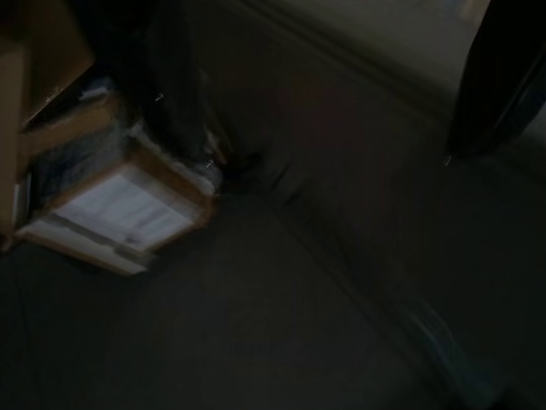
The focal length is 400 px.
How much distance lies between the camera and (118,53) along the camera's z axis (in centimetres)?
6.5

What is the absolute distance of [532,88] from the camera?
6.9cm

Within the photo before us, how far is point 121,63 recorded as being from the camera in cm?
6.7

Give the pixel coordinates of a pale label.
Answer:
(112, 209)

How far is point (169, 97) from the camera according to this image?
0.250 feet

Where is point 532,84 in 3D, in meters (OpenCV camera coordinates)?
(0.046, -0.021, 0.069)

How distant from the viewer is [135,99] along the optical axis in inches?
2.97

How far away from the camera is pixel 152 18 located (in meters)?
0.07

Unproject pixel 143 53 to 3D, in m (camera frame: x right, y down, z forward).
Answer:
(-0.021, -0.024, 0.065)

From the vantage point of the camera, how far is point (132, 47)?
64mm

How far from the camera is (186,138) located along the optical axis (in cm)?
9.1
